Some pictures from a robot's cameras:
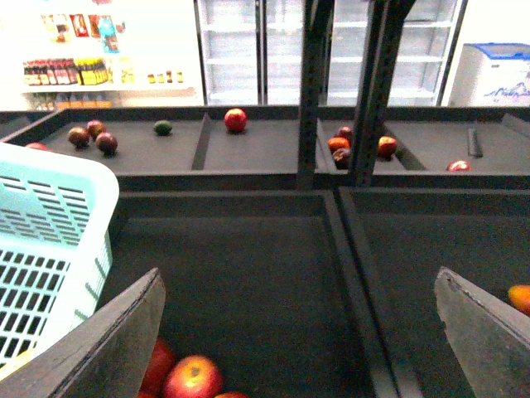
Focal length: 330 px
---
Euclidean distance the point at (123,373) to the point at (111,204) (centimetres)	27.9
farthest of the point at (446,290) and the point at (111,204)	point at (111,204)
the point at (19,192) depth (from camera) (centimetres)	36.8
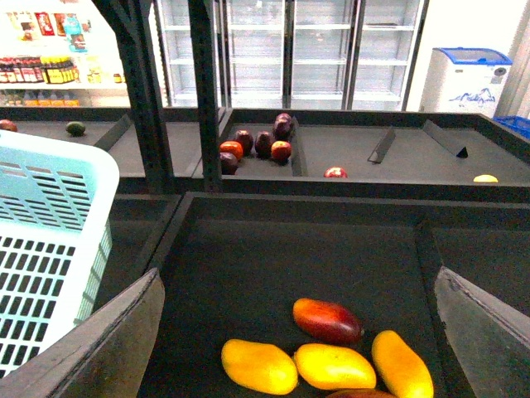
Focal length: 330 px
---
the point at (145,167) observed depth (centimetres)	85.5
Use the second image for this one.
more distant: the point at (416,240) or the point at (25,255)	point at (416,240)
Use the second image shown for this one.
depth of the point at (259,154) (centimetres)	118.5
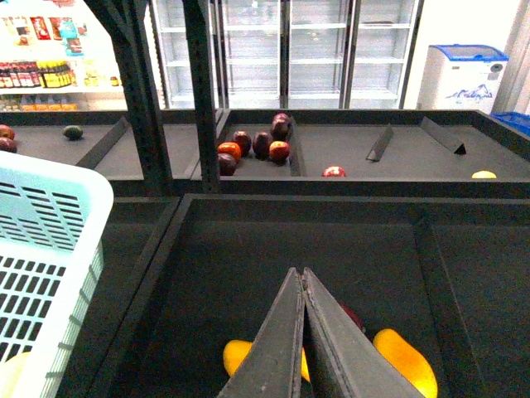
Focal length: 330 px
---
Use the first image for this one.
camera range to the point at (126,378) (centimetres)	8.0
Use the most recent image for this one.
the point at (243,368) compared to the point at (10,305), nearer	point at (243,368)
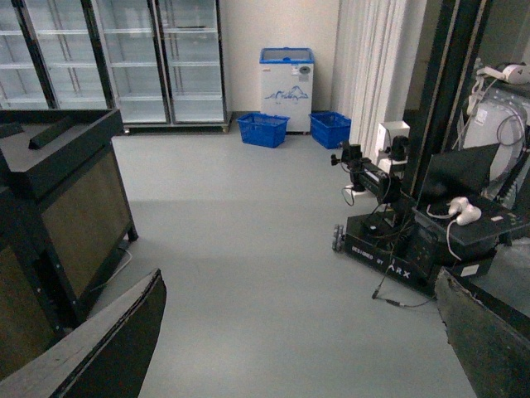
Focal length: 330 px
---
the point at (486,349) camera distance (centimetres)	7.9
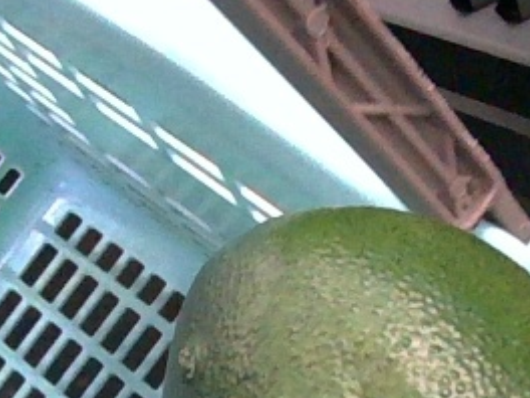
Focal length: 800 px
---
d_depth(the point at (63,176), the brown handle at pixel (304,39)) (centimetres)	27.8
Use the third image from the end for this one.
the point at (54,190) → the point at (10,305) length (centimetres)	19.4
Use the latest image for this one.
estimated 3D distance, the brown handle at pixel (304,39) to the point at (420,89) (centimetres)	2.2
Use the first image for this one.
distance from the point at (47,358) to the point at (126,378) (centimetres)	2.2
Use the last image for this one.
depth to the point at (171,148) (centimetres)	23.9
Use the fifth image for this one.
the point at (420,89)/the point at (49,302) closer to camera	point at (420,89)
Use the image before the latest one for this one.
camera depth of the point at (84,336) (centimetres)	7.1
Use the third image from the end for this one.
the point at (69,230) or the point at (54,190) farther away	point at (69,230)
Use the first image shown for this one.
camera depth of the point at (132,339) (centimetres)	8.2
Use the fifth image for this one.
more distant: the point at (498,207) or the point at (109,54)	point at (109,54)
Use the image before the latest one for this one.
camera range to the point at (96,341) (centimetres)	7.0
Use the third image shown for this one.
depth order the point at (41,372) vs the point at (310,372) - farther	point at (41,372)
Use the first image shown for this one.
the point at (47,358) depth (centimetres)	6.5
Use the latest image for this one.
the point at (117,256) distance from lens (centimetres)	40.8
